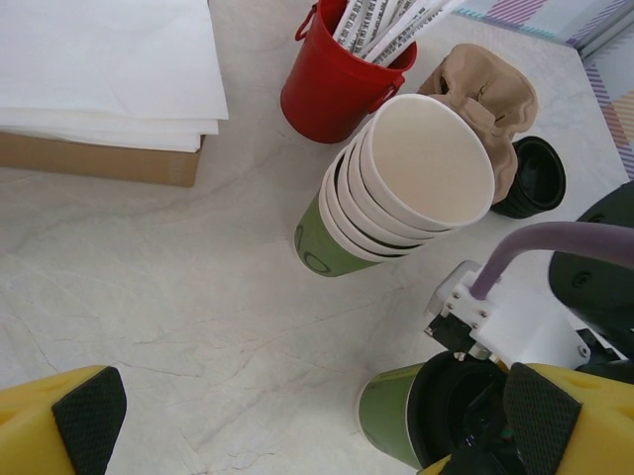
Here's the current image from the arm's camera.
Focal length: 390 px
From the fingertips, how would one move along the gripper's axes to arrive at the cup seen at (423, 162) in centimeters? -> right: 7.7 cm; up: 0.2 cm; forward: 19.5 cm
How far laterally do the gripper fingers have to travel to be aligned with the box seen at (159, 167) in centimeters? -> left: 12.2 cm
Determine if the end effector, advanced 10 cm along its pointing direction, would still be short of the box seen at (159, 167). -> yes
